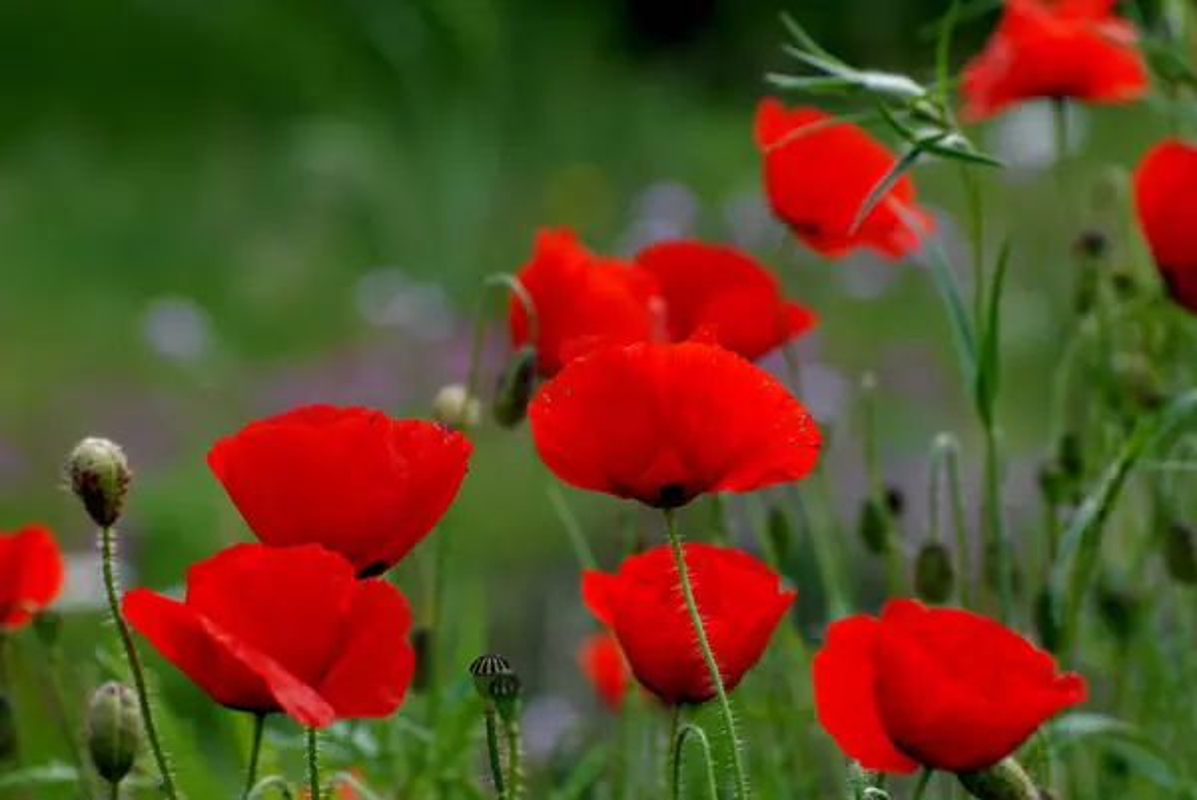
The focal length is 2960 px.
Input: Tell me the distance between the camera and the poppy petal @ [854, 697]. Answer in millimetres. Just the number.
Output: 621
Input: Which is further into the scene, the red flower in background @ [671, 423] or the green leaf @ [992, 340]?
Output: green leaf
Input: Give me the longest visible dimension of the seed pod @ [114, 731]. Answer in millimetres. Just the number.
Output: 21
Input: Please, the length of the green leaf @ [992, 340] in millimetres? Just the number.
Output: 47
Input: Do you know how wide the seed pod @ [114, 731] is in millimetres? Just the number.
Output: 11
